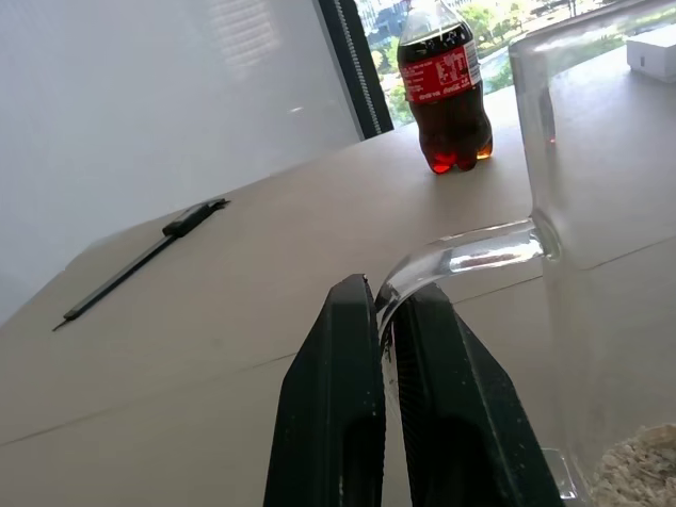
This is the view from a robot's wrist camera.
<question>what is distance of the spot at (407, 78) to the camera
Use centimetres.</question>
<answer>33.9 centimetres</answer>
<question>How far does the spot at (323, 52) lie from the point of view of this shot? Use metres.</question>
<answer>0.938 metres</answer>
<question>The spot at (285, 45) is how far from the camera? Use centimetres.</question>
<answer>89.8 centimetres</answer>
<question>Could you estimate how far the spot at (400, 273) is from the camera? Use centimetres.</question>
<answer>8.7 centimetres</answer>
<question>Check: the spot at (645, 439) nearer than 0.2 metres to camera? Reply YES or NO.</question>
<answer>YES</answer>
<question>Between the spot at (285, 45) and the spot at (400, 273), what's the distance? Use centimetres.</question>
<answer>93.5 centimetres</answer>
